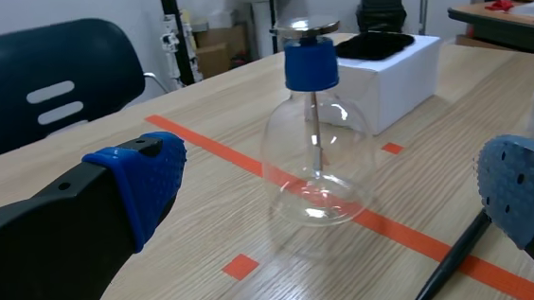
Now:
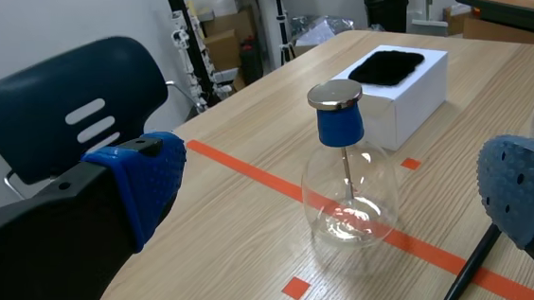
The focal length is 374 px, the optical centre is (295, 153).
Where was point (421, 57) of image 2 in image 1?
[411, 38]
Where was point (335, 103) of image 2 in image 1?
[306, 29]
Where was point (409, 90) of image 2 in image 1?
[396, 66]
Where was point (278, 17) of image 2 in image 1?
[271, 30]
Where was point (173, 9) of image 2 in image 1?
[166, 12]
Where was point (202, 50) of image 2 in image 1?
[191, 58]
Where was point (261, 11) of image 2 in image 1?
[256, 28]
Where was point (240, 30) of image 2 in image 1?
[232, 44]
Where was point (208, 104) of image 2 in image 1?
hidden
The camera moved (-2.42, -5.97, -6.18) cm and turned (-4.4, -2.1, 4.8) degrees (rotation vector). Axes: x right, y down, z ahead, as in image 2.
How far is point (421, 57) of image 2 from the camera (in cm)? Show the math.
Same point in image 1: (411, 38)
Lens distortion: small
With the camera's turn undone = (411, 38) rotated by (4.4, 2.1, -4.8) degrees = (418, -6)
Shift in y = -6 - 57 = -63 px
Pixels from centre = -6 - 153 = -159 px
Depth = (focal length · move down - pixels from centre · move ahead) / shift = (374 · (-5.97) - (-159) · (-6.18)) / (-63) = (-2232.78 - 982.62) / (-63) = -3215.4 / (-63) = 51.0 cm
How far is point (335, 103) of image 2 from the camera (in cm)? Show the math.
Same point in image 1: (306, 29)
Lens distortion: small
With the camera's turn undone = (306, 29) rotated by (4.4, 2.1, -4.8) degrees = (308, -5)
Shift in y = -5 - 103 = -108 px
Pixels from centre = -5 - 153 = -158 px
Depth = (focal length · move down - pixels from centre · move ahead) / shift = (374 · (-5.97) - (-158) · (-6.18)) / (-108) = (-2232.78 - 976.44) / (-108) = -3209.22 / (-108) = 29.7 cm
